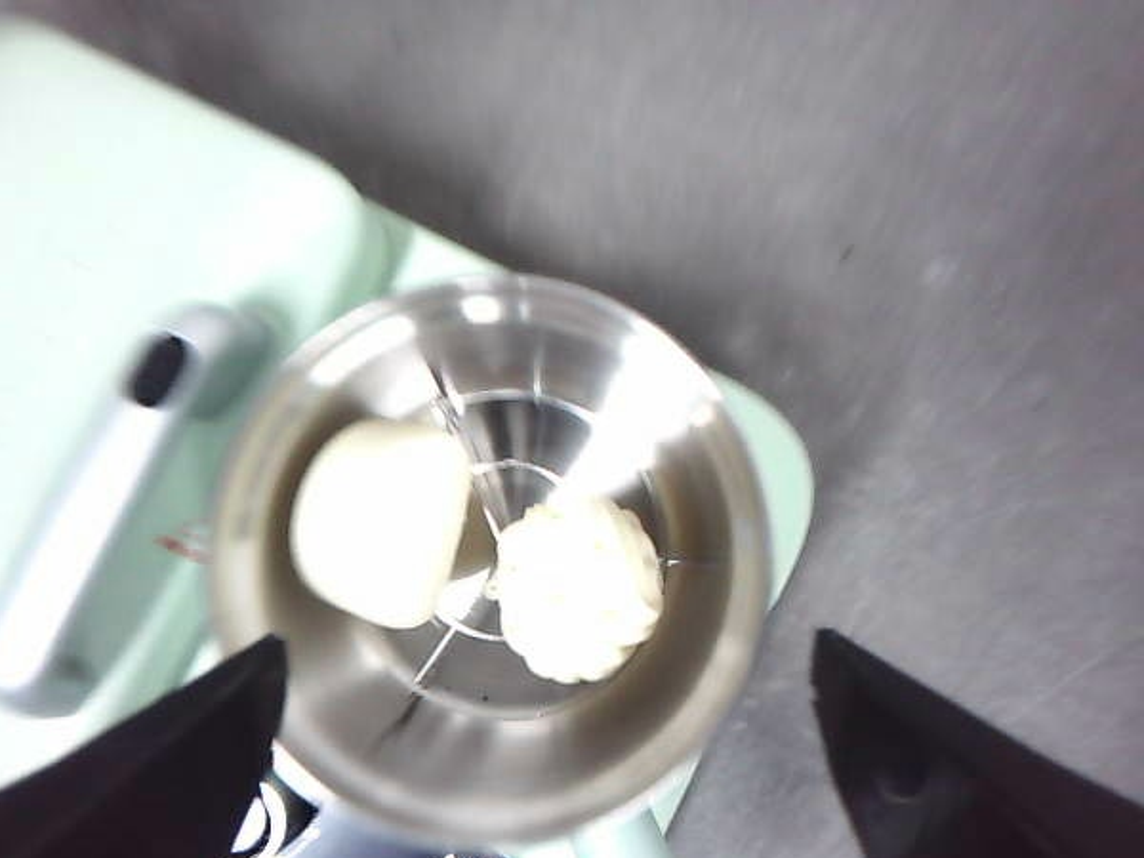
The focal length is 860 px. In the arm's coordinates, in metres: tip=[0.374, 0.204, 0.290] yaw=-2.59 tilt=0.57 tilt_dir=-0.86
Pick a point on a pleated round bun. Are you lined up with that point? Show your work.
Pleated round bun: at (580, 590)
Where the gripper would land: (591, 640)
Offset right in the image ≈ -0.003 m
Offset up in the image ≈ 0.015 m
Image right, in the arm's axes = (cos(yaw), sin(yaw)) = (cos(-2.59), sin(-2.59)) = (-0.852, -0.524)
Image up, in the arm's axes = (-sin(yaw), cos(yaw)) = (0.524, -0.852)
Move = offset right × image right + offset up × image up = -0.003 × (-0.852, -0.524) + 0.015 × (0.524, -0.852) = (0.010, -0.011) m
Goal = tip + move = (0.374, 0.204) + (0.010, -0.011) = (0.384, 0.193) m
Length of the move = √(0.010² + (-0.011)²) = 0.015 m
Lined up (within 0.02 m)? 0.015 < 0.02, so yes
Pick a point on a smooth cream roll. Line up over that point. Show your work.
Smooth cream roll: at (380, 523)
Where the gripper would land: (591, 640)
Offset right in the image ≈ -0.063 m
Offset up in the image ≈ 0.034 m
Image right, in the arm's axes = (cos(yaw), sin(yaw)) = (cos(-2.59), sin(-2.59)) = (-0.852, -0.524)
Image up, in the arm's axes = (-sin(yaw), cos(yaw)) = (0.524, -0.852)
Move = offset right × image right + offset up × image up = -0.063 × (-0.852, -0.524) + 0.034 × (0.524, -0.852) = (0.071, 0.004) m
Goal = tip + move = (0.374, 0.204) + (0.071, 0.004) = (0.445, 0.208) m
Length of the move = √(0.071² + 0.004²) = 0.071 m
Lined up to begin with (within 0.02 m)? 0.071 ≥ 0.02, so no
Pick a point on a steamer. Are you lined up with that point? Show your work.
Steamer: at (496, 563)
Where the gripper would land: (591, 640)
Offset right in the image ≈ -0.032 m
Offset up in the image ≈ 0.024 m
Image right, in the arm's axes = (cos(yaw), sin(yaw)) = (cos(-2.59), sin(-2.59)) = (-0.852, -0.524)
Image up, in the arm's axes = (-sin(yaw), cos(yaw)) = (0.524, -0.852)
Move = offset right × image right + offset up × image up = -0.032 × (-0.852, -0.524) + 0.024 × (0.524, -0.852) = (0.040, -0.004) m
Goal = tip + move = (0.374, 0.204) + (0.040, -0.004) = (0.414, 0.200) m
Length of the move = √(0.040² + (-0.004)²) = 0.040 m
Lined up (within 0.02 m)? 0.040 ≥ 0.02, so no
